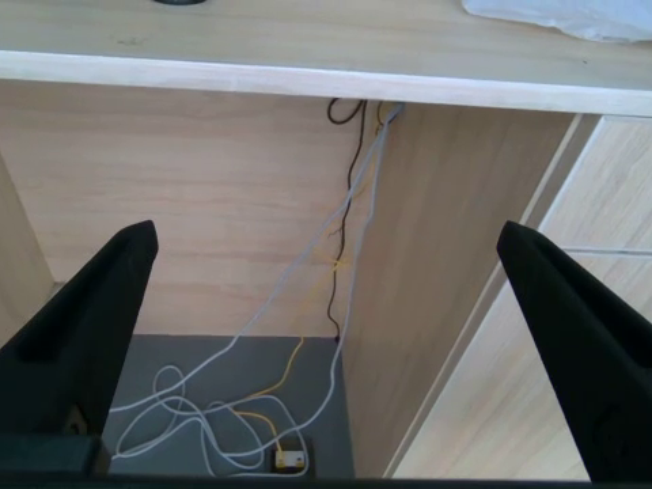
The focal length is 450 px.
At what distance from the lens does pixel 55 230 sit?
3.180 feet

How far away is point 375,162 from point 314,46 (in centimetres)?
61.3

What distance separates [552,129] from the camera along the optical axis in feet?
1.288

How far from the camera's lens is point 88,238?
0.993 metres

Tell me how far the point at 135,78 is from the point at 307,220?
764mm

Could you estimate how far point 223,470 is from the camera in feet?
3.414

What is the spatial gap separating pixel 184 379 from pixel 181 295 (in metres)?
0.227

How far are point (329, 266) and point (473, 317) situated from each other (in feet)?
1.979

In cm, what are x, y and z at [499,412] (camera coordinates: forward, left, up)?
(63.7, -24.3, -23.6)

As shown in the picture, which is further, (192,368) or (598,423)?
(192,368)

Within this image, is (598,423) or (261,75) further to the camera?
(261,75)

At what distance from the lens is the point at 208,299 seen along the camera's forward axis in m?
1.168

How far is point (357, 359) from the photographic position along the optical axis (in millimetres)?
1060

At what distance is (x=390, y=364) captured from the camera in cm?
81.4

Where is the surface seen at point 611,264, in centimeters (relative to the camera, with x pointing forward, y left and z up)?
(42.6, -26.3, -1.8)

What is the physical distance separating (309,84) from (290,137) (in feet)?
2.029

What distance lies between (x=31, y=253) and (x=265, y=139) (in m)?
0.588

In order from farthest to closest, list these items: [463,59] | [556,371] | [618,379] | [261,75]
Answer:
[463,59]
[261,75]
[556,371]
[618,379]

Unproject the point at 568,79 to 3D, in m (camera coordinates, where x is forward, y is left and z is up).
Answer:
(0.307, -0.161, 0.110)

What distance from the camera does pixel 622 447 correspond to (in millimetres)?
86

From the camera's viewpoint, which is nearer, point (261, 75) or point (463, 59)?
point (261, 75)

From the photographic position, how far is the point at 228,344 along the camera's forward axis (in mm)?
1240

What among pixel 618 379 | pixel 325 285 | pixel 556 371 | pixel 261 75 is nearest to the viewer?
pixel 618 379
